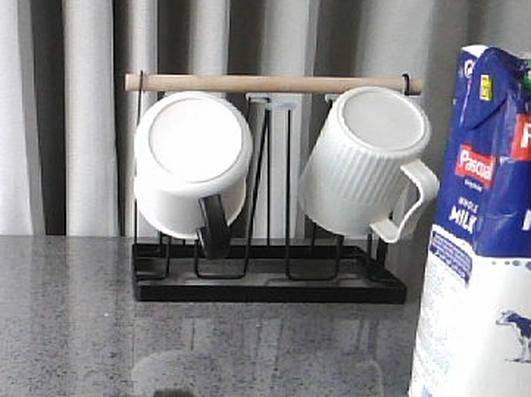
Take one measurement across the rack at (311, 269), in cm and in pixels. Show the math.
Actual size ~ 18.5 cm
Edges: (272, 300), (273, 76)
Apparent size = sqrt((273 - 272)**2 + (300 - 76)**2) = 224 px
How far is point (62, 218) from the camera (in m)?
0.82
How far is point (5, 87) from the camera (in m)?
0.74
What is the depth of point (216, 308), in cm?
57.7
